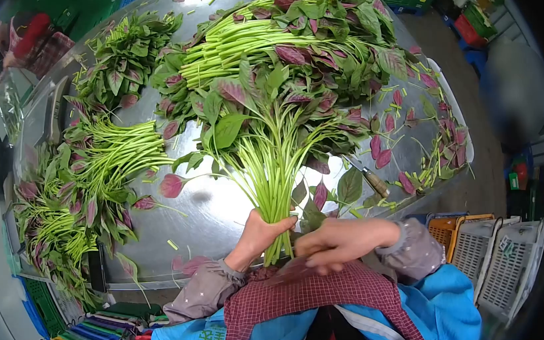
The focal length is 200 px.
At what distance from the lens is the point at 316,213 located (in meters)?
0.45

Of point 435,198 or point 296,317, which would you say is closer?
point 296,317

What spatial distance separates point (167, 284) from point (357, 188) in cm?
52.7

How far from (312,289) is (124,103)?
2.170 feet

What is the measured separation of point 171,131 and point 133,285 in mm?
443

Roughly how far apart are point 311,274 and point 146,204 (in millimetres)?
423

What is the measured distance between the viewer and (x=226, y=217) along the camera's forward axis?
1.493 ft

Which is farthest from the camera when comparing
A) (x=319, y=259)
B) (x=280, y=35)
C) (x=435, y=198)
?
(x=435, y=198)

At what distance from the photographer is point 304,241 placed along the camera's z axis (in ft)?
0.82

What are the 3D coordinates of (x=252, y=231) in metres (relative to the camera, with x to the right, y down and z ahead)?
(-0.031, 0.100, 0.321)

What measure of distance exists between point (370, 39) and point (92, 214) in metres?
0.72

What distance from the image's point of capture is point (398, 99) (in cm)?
48.8

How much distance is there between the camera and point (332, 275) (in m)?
0.25

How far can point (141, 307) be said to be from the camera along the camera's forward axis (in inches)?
39.36

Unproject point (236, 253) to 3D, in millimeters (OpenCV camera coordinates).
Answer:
(-55, 134, 305)

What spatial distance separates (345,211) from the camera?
45.7cm

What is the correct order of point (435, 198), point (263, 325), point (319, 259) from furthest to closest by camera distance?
point (435, 198) → point (319, 259) → point (263, 325)

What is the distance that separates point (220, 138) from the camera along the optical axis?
0.32 meters

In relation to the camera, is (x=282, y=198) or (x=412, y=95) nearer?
(x=282, y=198)

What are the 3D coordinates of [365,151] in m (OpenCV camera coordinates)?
(0.240, -0.047, 0.476)

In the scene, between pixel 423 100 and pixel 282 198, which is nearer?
pixel 282 198

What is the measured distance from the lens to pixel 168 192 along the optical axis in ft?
1.06

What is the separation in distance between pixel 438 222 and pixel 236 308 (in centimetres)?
124.9
